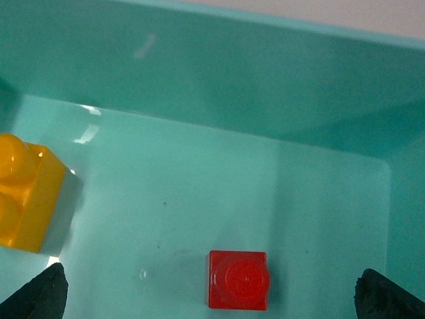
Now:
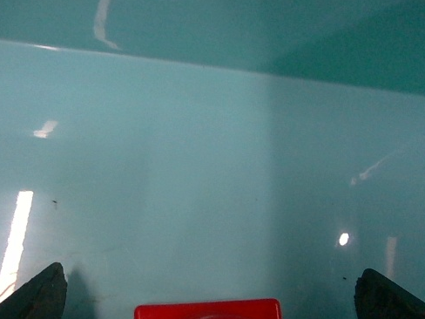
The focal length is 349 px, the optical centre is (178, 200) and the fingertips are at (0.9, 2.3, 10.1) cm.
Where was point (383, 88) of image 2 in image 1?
[343, 151]
